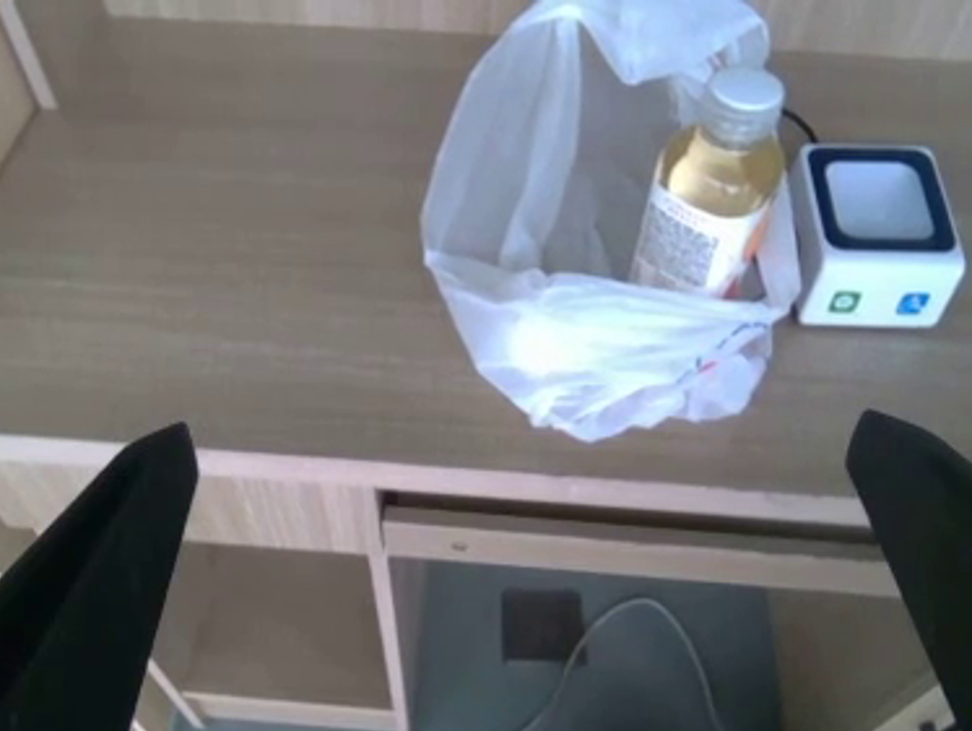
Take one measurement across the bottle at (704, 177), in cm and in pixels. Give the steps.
Real size ~ 6.2 cm
Endpoints: (657, 162), (771, 200)
Size in the image = sqrt((771 - 657)**2 + (200 - 162)**2) = 120 px
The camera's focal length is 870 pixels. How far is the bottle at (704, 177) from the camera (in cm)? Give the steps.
Distance from the camera = focal length * real size / size in the image = 870 * 6.2 / 120 = 45.0 cm
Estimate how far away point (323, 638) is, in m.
1.073
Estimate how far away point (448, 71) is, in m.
0.734
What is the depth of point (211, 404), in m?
0.530
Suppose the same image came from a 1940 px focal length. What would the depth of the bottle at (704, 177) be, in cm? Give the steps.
Distance from the camera = focal length * real size / size in the image = 1940 * 6.2 / 120 = 100.2 cm
